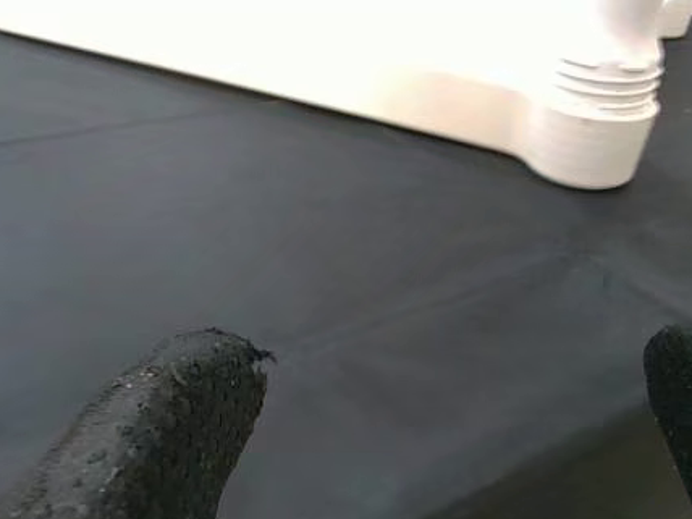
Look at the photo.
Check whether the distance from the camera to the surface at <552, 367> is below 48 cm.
Yes
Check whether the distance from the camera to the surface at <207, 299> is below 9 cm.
No
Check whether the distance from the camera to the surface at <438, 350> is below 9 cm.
No
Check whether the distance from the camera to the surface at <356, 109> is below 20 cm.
No
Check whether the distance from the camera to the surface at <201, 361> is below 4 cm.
No
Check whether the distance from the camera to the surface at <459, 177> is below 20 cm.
No
